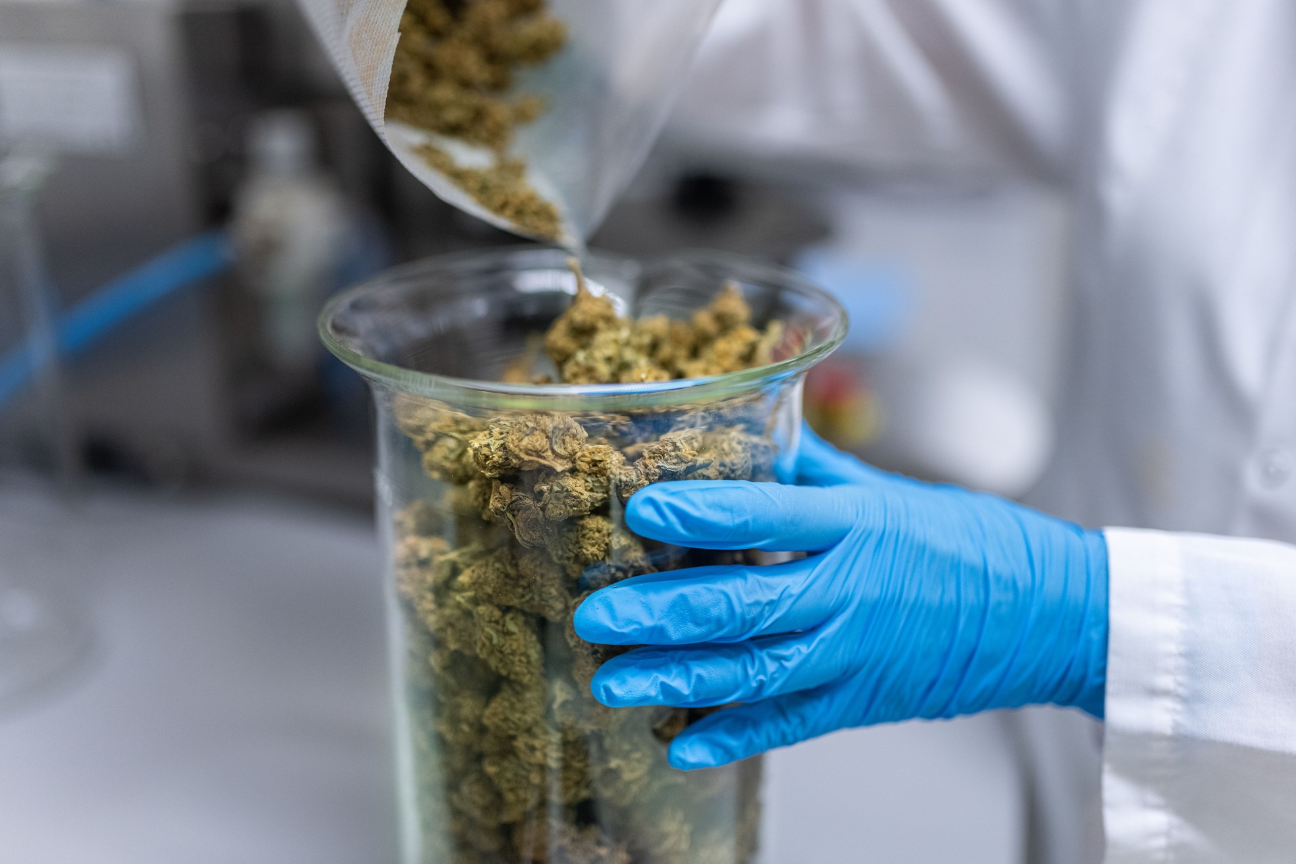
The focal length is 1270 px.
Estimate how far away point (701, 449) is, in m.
0.41
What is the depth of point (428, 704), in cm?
43.6
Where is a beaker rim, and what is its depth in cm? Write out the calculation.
Position in the image: (586, 391)
Endpoints: (325, 341), (842, 333)
Apparent size = sqrt((842 - 325)**2 + (341 - 333)**2) = 517 px
Actual size ~ 16.1 cm
Depth = focal length * actual size / apparent size = 1270 * 16.1 / 517 = 39.5 cm
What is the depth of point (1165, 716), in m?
0.50
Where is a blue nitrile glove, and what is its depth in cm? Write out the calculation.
Position in the image: (852, 607)
Endpoints: (576, 622), (1104, 595)
Apparent size = sqrt((1104 - 576)**2 + (622 - 595)**2) = 529 px
Actual size ~ 19.8 cm
Depth = focal length * actual size / apparent size = 1270 * 19.8 / 529 = 47.5 cm
